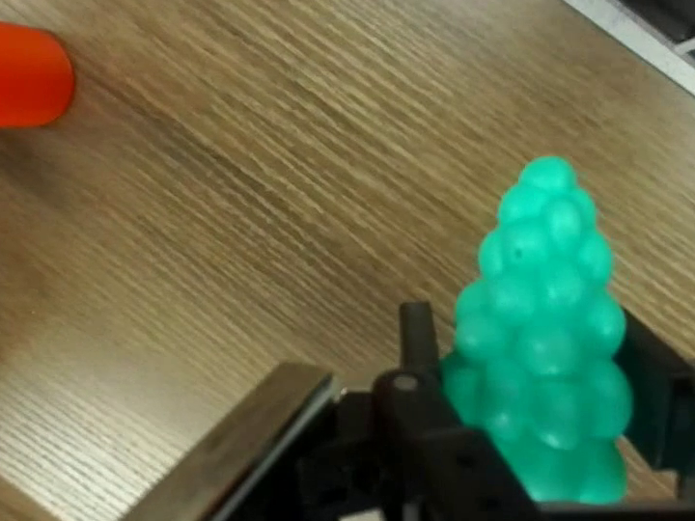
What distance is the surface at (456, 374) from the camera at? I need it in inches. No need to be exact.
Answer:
6 inches
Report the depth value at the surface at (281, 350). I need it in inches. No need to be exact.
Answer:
11 inches
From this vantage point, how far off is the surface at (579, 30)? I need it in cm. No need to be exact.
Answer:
22 centimetres
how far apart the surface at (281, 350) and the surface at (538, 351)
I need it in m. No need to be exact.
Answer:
0.15 metres
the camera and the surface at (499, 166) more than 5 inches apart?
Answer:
yes
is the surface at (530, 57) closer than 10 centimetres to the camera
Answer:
no
